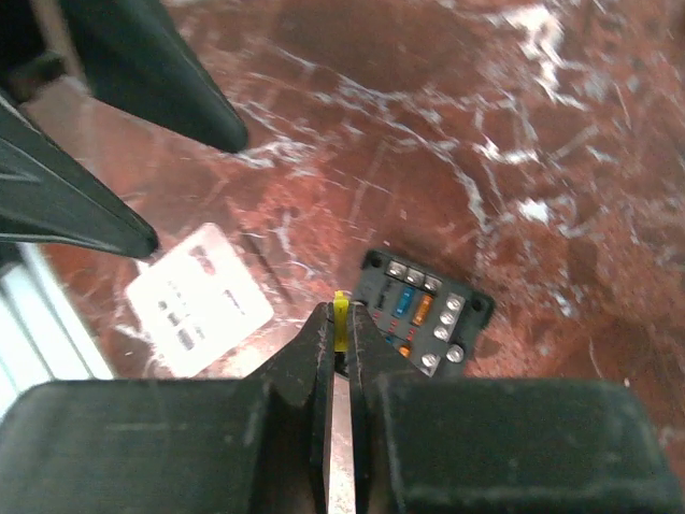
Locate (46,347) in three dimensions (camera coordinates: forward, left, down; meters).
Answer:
(0.342, 0.241, 0.074)

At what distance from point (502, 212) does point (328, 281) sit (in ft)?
0.425

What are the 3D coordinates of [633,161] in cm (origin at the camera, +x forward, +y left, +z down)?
(27.4, -19.2, -6.3)

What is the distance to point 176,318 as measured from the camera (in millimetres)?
299

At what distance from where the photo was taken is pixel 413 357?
265 mm

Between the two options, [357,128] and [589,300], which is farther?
[357,128]

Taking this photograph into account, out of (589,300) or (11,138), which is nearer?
(11,138)

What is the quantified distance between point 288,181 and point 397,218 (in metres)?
0.086

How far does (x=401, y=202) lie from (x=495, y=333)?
11.0 cm

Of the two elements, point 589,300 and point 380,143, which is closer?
point 589,300

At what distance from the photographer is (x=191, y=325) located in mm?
297

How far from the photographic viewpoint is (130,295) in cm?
30.9

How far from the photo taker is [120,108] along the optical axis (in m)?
0.172

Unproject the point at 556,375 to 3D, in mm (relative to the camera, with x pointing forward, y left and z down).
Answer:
(271, -139, 77)

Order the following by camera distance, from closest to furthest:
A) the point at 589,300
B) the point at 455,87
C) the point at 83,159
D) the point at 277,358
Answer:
1. the point at 277,358
2. the point at 589,300
3. the point at 455,87
4. the point at 83,159

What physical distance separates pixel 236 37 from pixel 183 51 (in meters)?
0.215

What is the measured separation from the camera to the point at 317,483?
0.067 meters

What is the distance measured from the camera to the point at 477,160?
0.960 ft

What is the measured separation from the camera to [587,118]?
28.2 centimetres

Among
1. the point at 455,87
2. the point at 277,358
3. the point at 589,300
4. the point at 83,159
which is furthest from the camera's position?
the point at 83,159

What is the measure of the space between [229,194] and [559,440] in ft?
1.040

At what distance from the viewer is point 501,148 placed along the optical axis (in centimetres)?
29.0

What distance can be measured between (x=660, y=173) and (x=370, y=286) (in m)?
0.203
